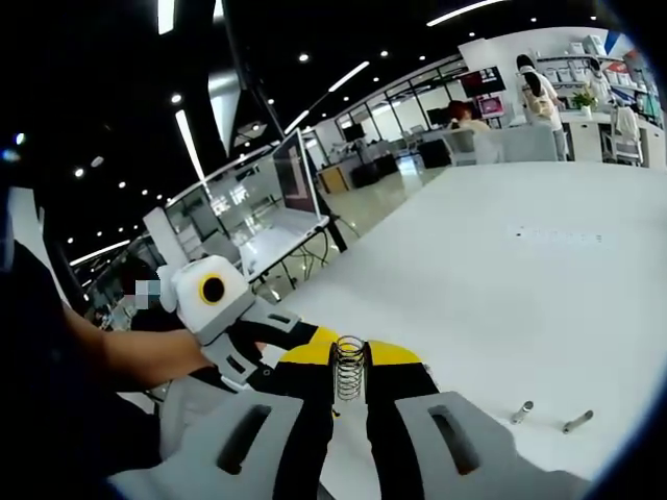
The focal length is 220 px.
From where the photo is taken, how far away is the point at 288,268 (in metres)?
2.772

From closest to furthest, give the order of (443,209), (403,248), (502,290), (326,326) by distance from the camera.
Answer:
(502,290)
(326,326)
(403,248)
(443,209)

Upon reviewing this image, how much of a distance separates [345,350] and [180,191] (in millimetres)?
5806

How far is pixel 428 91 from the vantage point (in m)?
4.122

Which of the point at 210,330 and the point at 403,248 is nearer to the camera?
the point at 210,330

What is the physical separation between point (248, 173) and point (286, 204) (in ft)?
15.276

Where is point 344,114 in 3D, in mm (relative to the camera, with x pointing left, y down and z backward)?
(-49, -3546, -5237)

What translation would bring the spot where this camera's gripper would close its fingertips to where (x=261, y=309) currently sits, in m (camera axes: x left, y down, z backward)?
(0.083, 0.000, -0.073)

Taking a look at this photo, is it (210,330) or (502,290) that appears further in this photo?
(502,290)

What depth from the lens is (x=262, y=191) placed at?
489.8 centimetres

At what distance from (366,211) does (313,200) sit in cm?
316.1

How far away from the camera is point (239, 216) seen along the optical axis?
4.821m

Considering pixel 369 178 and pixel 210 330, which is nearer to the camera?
pixel 210 330

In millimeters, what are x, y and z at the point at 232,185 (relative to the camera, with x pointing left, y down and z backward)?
(2595, -1417, -4675)

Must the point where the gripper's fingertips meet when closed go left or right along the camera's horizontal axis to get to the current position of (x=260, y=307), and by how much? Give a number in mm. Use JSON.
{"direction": "left", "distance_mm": 84}

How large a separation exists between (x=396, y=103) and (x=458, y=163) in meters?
3.846

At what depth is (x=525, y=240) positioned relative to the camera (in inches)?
14.27

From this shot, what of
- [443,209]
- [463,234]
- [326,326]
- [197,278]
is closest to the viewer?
[197,278]

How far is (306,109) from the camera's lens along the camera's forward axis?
4.785m

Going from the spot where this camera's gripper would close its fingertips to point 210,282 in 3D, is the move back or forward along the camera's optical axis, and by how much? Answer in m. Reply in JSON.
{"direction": "forward", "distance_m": 0.038}

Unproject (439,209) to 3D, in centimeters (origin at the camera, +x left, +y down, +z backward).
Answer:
(-32.3, -12.0, -68.8)

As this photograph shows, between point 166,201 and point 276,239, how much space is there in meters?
5.330

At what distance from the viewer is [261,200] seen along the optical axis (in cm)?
493.0

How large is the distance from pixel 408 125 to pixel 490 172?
5092 mm

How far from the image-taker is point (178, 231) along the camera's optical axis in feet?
12.976

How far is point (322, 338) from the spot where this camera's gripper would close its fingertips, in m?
0.055

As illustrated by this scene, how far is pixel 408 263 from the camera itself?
516mm
